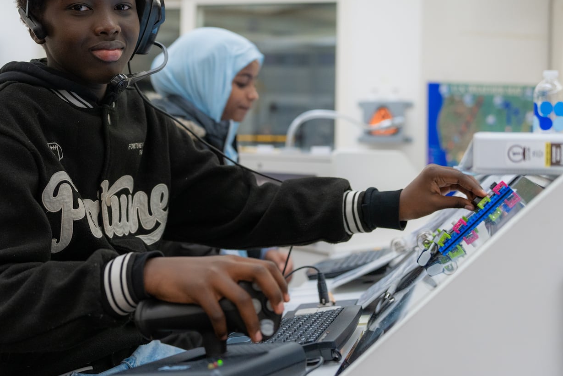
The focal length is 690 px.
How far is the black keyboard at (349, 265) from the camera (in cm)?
169.8
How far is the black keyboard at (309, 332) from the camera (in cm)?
94.2
